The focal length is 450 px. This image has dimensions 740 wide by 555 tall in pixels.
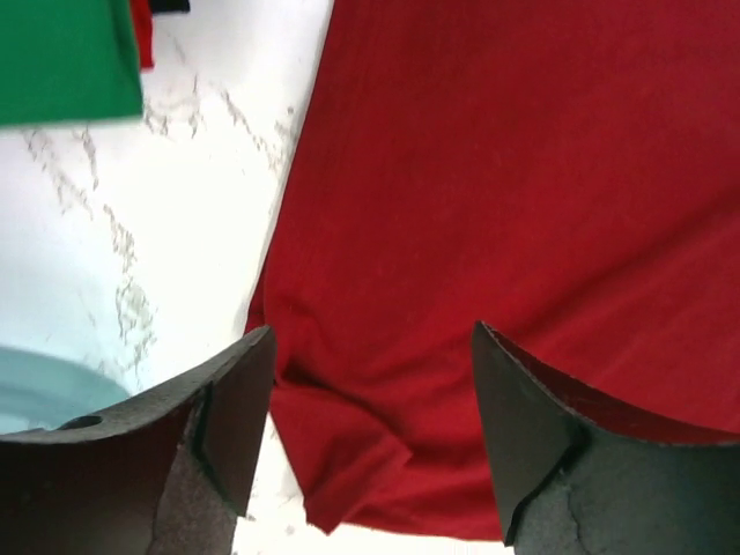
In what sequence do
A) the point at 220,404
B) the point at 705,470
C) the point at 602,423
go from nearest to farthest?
the point at 705,470
the point at 602,423
the point at 220,404

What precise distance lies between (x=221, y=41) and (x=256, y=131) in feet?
0.14

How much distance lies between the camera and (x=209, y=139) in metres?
0.22

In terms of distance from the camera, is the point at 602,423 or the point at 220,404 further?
the point at 220,404

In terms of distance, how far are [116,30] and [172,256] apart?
0.13 metres

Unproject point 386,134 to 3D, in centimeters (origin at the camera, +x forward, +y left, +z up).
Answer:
(23.5, -0.5, 7.5)

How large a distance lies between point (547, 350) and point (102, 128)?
28.0cm

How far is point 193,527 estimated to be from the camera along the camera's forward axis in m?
0.08

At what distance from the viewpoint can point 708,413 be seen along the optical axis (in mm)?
334

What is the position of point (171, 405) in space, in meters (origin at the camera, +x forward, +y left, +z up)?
(0.082, 0.037, -0.023)

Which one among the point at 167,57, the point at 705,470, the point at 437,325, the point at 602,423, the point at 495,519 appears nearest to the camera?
the point at 705,470

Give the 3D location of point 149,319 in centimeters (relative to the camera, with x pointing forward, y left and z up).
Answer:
(24.7, 12.4, -2.2)

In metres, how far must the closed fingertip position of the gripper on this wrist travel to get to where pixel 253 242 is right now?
0.12

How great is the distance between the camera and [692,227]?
28.2 centimetres

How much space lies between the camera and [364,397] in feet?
0.93

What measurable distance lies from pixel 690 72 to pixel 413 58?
16.1cm

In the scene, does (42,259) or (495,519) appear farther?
(495,519)

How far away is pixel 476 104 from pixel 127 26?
169 mm

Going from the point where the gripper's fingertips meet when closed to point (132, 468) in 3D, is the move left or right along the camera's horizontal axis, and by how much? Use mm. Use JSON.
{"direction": "left", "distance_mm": 32}

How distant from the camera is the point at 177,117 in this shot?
217mm

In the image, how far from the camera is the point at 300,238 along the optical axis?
0.805 ft

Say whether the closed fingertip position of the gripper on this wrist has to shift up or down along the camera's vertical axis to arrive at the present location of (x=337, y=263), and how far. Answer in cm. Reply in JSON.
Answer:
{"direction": "up", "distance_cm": 2.8}

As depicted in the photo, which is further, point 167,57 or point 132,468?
point 167,57

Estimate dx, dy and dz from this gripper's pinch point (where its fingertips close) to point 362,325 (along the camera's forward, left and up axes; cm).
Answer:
(11.7, 0.6, -0.9)

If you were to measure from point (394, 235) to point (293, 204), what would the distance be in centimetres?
5.8

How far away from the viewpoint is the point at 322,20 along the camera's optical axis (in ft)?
0.70

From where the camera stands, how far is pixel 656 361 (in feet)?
1.01
